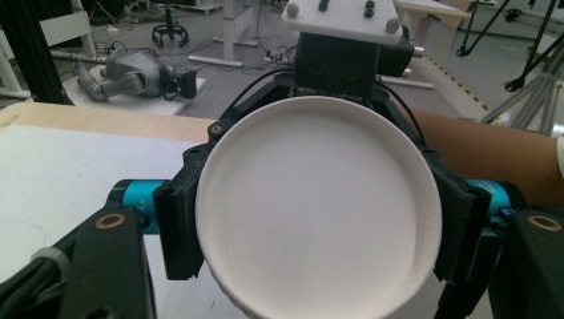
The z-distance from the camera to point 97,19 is 3.20 meters.
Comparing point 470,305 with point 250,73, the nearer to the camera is point 470,305.
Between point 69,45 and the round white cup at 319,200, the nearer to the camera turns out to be the round white cup at 319,200.
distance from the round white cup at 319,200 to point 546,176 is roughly 0.34 meters
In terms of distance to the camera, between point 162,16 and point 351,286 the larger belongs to point 162,16.
